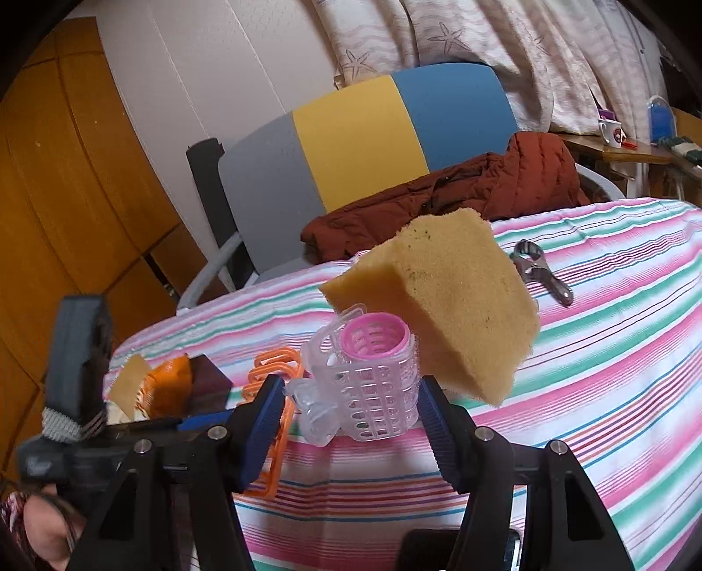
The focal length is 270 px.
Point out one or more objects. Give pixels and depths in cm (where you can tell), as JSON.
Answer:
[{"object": "pink roller", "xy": [375, 336], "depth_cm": 10.9}, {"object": "yellow sponge", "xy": [443, 299], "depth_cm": 10.7}, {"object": "mug", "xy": [612, 132]}, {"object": "rust-red jacket", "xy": [461, 193]}, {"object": "clear plastic basket", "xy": [377, 395]}, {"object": "metal opener", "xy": [542, 272], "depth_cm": 24.1}]

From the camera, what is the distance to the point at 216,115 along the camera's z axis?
0.906 metres

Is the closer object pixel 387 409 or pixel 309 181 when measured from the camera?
pixel 387 409

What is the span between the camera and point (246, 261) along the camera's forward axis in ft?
3.679

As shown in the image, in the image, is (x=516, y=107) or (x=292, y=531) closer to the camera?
(x=292, y=531)

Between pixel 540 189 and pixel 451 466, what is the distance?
1.524 feet

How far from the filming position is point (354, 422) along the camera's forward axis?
4.36 inches

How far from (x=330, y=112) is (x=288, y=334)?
800mm

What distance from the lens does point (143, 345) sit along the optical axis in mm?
561

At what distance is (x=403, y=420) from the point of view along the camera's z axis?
0.370 ft

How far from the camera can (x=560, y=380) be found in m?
0.163

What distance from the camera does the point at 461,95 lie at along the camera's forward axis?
62.4 centimetres

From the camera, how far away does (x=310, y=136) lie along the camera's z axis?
0.783 m

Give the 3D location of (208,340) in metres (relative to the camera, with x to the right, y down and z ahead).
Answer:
(-0.241, 0.055, 0.414)

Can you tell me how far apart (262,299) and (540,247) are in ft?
1.392

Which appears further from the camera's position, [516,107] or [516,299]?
[516,107]

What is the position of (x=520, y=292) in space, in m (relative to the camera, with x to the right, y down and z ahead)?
(0.089, -0.008, 0.120)

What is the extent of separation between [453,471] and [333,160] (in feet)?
3.026
